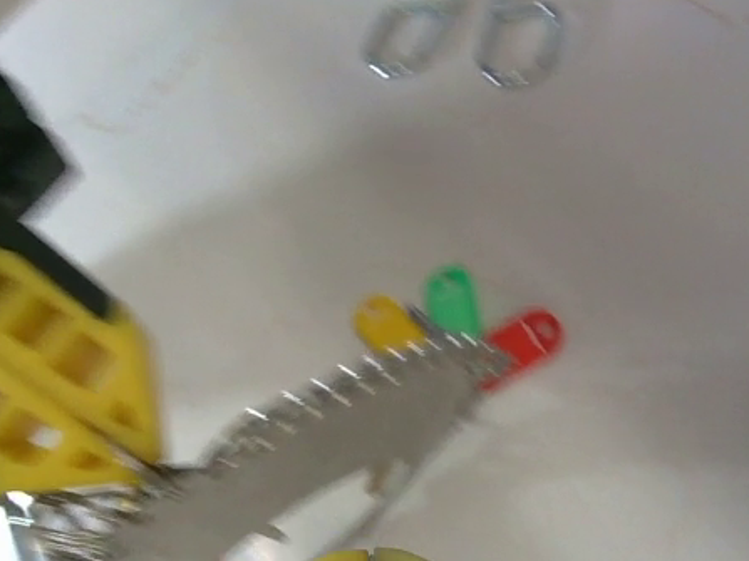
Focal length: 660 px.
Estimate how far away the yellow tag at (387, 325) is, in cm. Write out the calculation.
Real size ≈ 2.6 cm
Edge pixels: (365, 346), (407, 307)
Apparent size = √((407 - 365)² + (346 - 307)²) = 57 px
Depth = focal length · real size / apparent size = 660 · 2.6 / 57 = 30.1 cm
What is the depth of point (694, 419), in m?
0.243
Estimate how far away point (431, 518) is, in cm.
26.7
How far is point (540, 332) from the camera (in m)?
0.272
